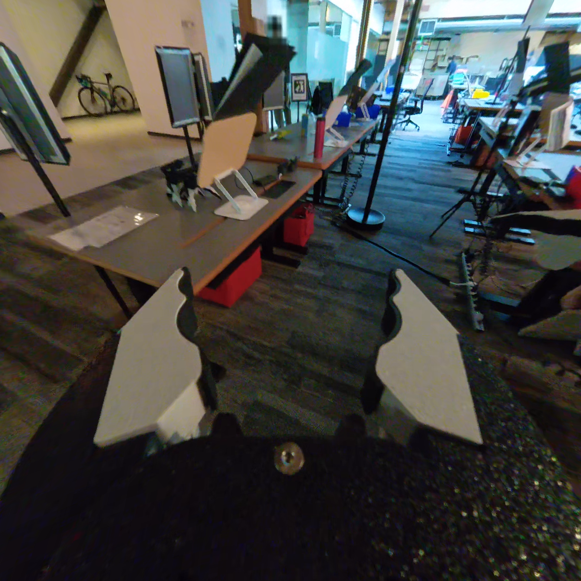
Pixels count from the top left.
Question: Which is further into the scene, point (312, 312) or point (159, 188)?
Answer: Point (312, 312) is more distant.

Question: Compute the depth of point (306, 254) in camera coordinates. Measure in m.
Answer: 2.09m from the camera.

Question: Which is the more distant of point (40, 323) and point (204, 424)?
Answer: It would be point (40, 323).

